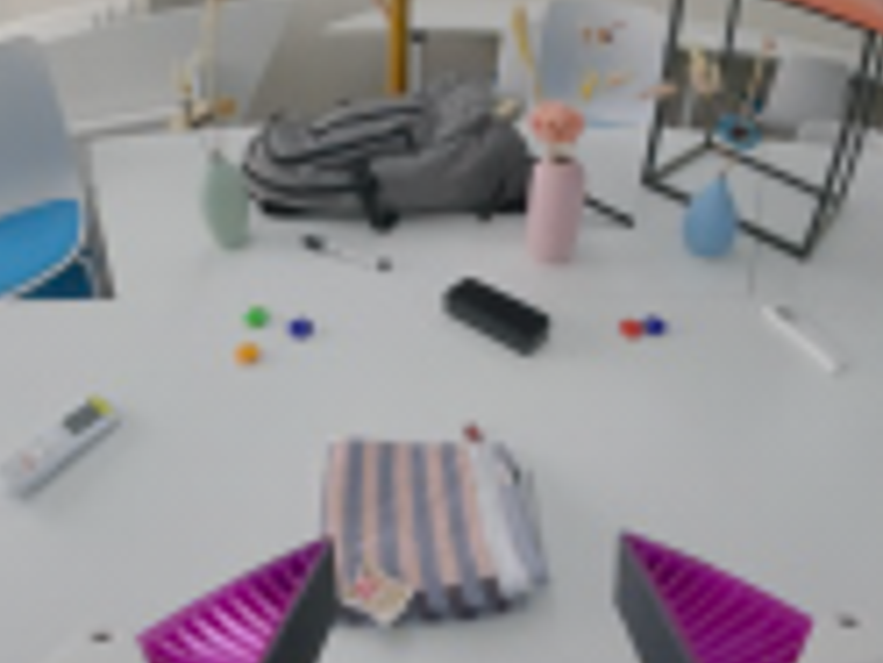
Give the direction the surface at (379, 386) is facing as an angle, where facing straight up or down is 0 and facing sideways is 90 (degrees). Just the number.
0
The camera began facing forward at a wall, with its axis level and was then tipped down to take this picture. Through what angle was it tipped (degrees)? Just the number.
39
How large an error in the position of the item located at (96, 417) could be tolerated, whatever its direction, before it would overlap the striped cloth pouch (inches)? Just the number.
10.0
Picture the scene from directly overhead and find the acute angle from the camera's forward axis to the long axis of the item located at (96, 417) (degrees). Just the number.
32
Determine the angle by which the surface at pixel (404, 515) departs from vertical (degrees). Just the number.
89
